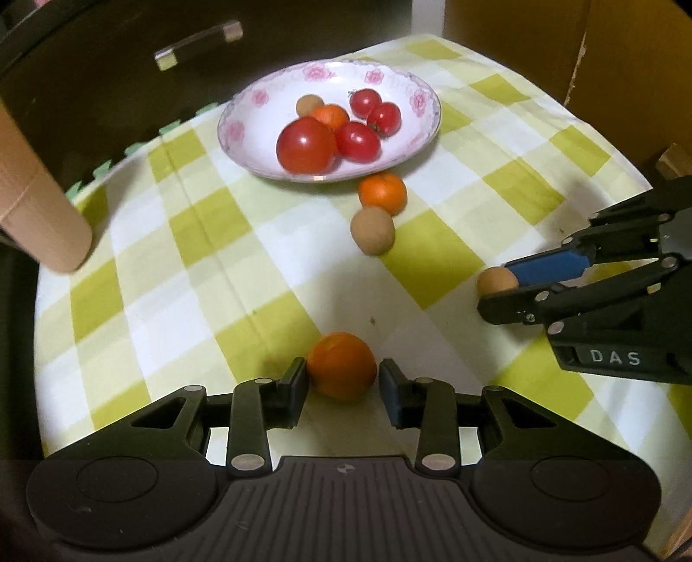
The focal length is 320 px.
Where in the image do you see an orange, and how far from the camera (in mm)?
(341, 365), 135 mm

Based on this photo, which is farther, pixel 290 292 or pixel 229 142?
pixel 229 142

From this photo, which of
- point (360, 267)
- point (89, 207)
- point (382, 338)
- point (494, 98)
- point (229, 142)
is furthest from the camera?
point (494, 98)

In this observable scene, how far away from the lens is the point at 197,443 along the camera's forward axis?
0.071 metres

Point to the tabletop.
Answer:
(267, 267)

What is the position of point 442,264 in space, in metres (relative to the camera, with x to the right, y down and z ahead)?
(0.060, -0.017, 0.193)

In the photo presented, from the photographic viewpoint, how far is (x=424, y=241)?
0.201 metres

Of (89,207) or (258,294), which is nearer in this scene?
(258,294)

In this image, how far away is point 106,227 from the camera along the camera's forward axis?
0.224 meters

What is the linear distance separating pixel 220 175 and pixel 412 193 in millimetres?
152

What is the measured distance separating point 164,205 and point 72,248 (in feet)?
0.289

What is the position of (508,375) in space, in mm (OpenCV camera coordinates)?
(91, 46, 158)

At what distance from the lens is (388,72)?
0.249 meters

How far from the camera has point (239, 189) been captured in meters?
0.229

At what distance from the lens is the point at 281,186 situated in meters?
0.228

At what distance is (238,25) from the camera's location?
0.720 feet

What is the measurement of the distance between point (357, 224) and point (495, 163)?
0.461ft

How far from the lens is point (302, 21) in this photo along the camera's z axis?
0.259 m

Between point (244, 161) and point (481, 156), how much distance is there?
18.5 cm
